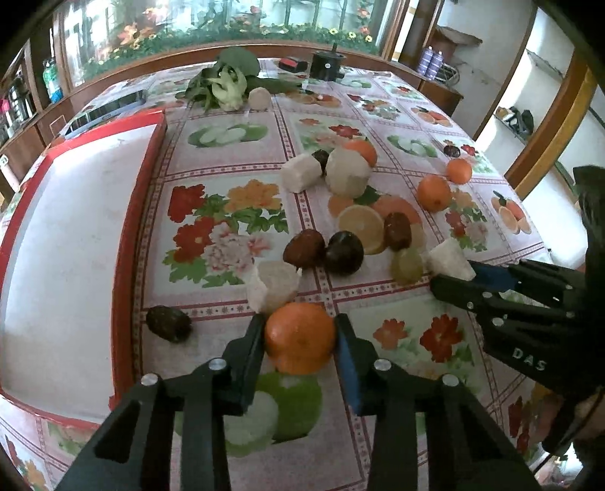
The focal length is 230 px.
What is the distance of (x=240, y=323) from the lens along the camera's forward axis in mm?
126

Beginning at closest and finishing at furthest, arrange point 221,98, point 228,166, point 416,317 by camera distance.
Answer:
point 416,317 < point 228,166 < point 221,98

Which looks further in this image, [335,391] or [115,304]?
[335,391]

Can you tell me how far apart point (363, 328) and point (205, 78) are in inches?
14.13

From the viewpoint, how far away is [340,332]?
0.333 ft

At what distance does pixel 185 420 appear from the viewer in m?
0.05

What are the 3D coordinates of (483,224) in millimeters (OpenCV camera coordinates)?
(219, -43, 209)

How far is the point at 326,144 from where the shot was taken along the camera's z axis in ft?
0.74

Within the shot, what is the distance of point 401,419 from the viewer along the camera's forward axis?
0.160ft

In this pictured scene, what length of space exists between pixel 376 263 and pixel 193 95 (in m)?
0.32

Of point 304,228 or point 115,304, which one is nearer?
point 115,304

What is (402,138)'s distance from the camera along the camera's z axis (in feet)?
0.89

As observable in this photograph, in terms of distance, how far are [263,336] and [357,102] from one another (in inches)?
15.16

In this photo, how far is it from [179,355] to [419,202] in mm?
236

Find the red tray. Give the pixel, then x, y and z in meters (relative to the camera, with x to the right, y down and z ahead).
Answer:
(140, 212), at (-0.116, -0.035, 0.138)

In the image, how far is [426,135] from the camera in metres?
0.29

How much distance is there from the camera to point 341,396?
4.43 inches

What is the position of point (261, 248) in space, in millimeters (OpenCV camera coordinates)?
(-25, -8, 152)
